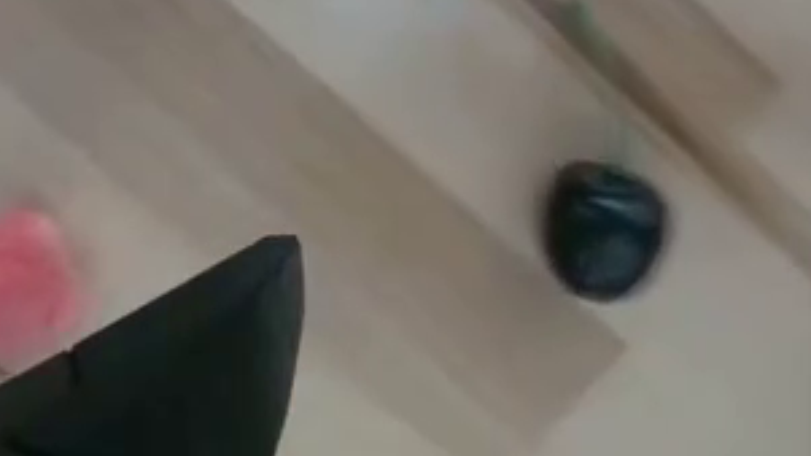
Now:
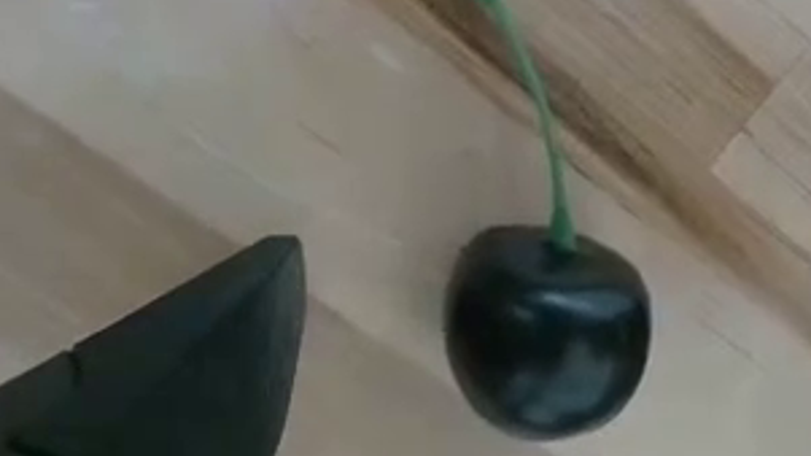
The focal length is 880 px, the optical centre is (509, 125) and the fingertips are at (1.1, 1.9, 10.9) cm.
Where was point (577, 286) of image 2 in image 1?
[620, 194]
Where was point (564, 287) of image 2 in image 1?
[613, 195]
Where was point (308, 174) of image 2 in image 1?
[462, 120]
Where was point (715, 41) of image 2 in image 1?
[739, 51]
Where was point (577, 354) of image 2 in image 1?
[618, 241]
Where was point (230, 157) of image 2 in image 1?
[417, 106]
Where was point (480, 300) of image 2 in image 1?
[561, 204]
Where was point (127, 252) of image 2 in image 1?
[357, 162]
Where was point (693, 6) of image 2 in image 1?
[724, 26]
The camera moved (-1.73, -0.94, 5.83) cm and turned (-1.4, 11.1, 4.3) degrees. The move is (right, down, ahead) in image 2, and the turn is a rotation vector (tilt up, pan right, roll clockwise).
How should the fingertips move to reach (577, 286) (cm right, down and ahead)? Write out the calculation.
Same point in image 1: (620, 194)
Lens distortion: small
With the camera's turn undone = (620, 194) rotated by (1.4, -11.1, -4.3) degrees = (453, 170)
Parallax in x = 453 - 577 = -124 px
Pixels from centre = 453 - 509 = -56 px
Depth = (focal length * move right - pixels from centre * move ahead) / parallax = (880 * (-1.73) - (-56) * 5.83) / (-124) = (-1522.4 - (-326.48)) / (-124) = -1195.92 / (-124) = 9.6 cm
Right of the camera = (x - centre x) * depth / focal length = (577 - 509) * 9.6 / 880 = 0.7 cm
Down from the camera = (y - centre y) * depth / focal length = (286 - 125) * 9.6 / 880 = 1.8 cm
From the fingertips = (right, down, depth) - fingertips = (0.7, 1.8, 9.6) - (1.1, 1.9, 10.9) = (-0.4, -0.1, -1.3) cm
If I closed now, would that point be between the fingertips? yes
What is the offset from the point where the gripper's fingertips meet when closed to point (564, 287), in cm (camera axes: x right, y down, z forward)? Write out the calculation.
Same point in image 1: (613, 195)
Lens distortion: small
With the camera's turn undone = (613, 195) rotated by (1.4, -11.1, -4.3) degrees = (446, 172)
Parallax in x = 446 - 564 = -118 px
Pixels from centre = 446 - 509 = -63 px
Depth = (focal length * move right - pixels from centre * move ahead) / parallax = (880 * (-1.73) - (-63) * 5.83) / (-118) = (-1522.4 - (-367.29)) / (-118) = -1155.11 / (-118) = 9.8 cm
Right of the camera = (x - centre x) * depth / focal length = (564 - 509) * 9.8 / 880 = 0.6 cm
Down from the camera = (y - centre y) * depth / focal length = (287 - 125) * 9.8 / 880 = 1.8 cm
From the fingertips = (right, down, depth) - fingertips = (0.6, 1.8, 9.8) - (1.1, 1.9, 10.9) = (-0.5, -0.1, -1.1) cm
If I closed now, would that point be between the fingertips? yes
